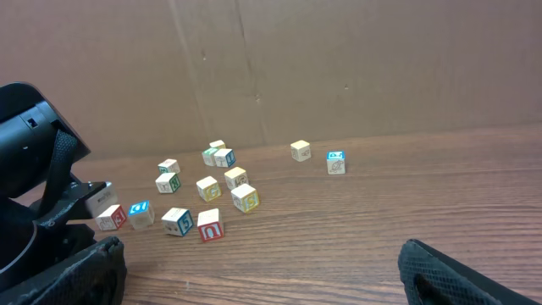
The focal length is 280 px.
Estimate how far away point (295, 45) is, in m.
0.55
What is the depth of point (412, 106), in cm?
55.8
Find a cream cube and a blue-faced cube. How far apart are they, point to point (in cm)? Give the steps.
Cream cube: at (246, 197), depth ≈ 42.5 cm
Blue-faced cube: at (335, 156), depth ≈ 48.0 cm
Offset in the image plane ≈ 16.5 cm
Depth offset = 48.0 − 42.5 = 5.5 cm
Distance = √(offset in the image plane² + depth offset²) = √(16.5² + 5.5²) = 17.4 cm
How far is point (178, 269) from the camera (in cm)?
34.7
